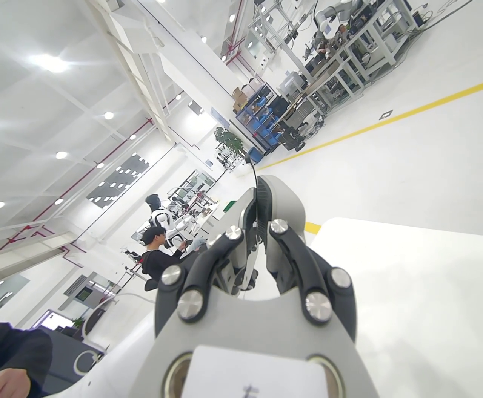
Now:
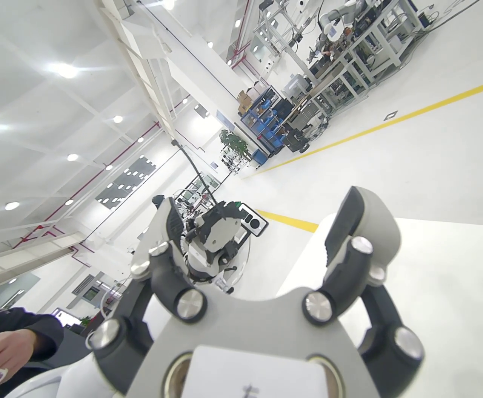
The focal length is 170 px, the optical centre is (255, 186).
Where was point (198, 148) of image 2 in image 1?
[192, 145]
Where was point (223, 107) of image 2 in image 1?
[217, 105]
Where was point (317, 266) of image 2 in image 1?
hidden
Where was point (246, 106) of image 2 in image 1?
[241, 103]
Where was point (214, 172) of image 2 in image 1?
[209, 170]
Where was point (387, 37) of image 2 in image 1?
[382, 35]
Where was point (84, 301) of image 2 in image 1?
[76, 302]
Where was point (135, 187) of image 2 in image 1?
[128, 185]
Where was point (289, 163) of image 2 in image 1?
[285, 162]
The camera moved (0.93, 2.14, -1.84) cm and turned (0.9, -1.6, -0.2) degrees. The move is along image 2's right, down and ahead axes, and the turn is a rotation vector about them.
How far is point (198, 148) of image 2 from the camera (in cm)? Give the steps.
Match in image 1: (192, 145)
Lens distortion: small
Corrected for the turn = (192, 145) rotated by (-0.9, 1.6, 0.2) degrees = (198, 148)
Parallax in x = 198 - 198 = 0 px, too small to triangulate
Estimated depth ≈ 752.1 cm
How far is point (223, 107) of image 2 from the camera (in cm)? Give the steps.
Match in image 1: (217, 105)
Lens distortion: small
Corrected for the turn = (217, 105) rotated by (-0.9, 1.6, 0.2) degrees = (222, 109)
Parallax in y = 109 - 107 = 2 px, too small to triangulate
Estimated depth ≈ 500.4 cm
